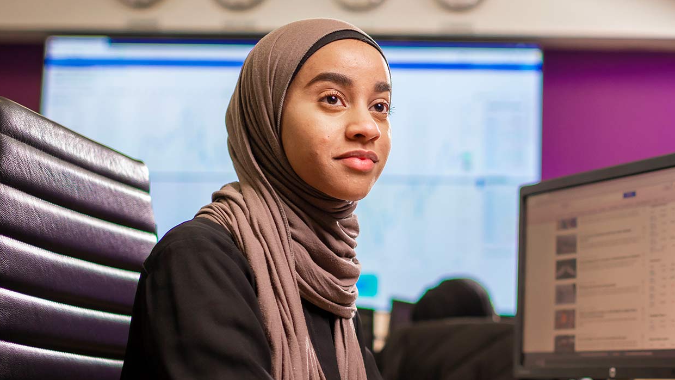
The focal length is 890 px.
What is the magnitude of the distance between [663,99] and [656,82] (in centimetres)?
10

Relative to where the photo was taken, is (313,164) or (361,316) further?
(361,316)

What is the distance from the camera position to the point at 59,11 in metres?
5.04

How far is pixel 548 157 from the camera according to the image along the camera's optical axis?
15.7ft

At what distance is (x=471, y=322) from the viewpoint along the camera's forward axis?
7.67 ft

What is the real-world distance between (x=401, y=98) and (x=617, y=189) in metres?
3.40

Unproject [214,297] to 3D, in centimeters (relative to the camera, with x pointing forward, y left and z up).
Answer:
(103, 14, -12)

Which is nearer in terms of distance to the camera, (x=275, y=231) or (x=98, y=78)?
(x=275, y=231)

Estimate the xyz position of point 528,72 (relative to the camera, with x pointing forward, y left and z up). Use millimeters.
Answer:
(4790, -1044, 642)

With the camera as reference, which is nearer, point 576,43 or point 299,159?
point 299,159

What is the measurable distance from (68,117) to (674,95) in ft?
11.0

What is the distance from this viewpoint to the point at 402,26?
15.6 feet

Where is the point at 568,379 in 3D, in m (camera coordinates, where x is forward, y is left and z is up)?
(1.72, -0.45, -0.37)

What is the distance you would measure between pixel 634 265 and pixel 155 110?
3.95 metres

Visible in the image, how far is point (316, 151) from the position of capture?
1.23 metres

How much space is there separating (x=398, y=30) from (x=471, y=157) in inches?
31.1

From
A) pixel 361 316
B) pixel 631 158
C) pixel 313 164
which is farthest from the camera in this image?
pixel 631 158

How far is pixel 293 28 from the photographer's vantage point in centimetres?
132

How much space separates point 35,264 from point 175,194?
11.8 ft

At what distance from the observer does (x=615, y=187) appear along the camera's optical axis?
4.84 feet

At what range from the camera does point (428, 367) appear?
2.30 metres

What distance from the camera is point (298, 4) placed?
15.9 feet

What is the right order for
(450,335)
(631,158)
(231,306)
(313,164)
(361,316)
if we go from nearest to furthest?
(231,306)
(313,164)
(450,335)
(361,316)
(631,158)
